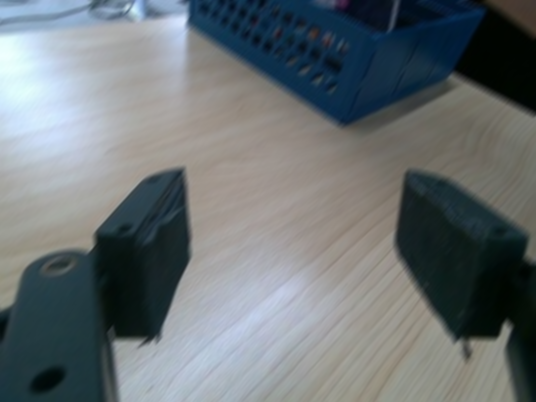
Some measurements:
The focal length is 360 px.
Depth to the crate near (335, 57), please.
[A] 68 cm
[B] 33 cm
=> [B]
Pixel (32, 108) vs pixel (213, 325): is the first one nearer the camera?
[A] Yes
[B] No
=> [B]
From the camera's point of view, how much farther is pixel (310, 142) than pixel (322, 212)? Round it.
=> 6 cm
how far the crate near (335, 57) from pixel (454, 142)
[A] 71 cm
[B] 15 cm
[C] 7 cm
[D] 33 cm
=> [B]
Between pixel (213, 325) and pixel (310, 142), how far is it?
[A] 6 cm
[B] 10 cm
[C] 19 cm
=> [C]
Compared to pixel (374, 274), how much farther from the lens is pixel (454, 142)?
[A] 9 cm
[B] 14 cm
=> [B]
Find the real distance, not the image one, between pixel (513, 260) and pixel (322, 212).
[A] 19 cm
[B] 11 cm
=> [A]
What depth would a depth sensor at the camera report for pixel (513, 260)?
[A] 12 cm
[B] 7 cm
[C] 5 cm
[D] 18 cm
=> [B]
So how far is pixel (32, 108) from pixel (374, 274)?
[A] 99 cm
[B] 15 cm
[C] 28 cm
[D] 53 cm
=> [C]
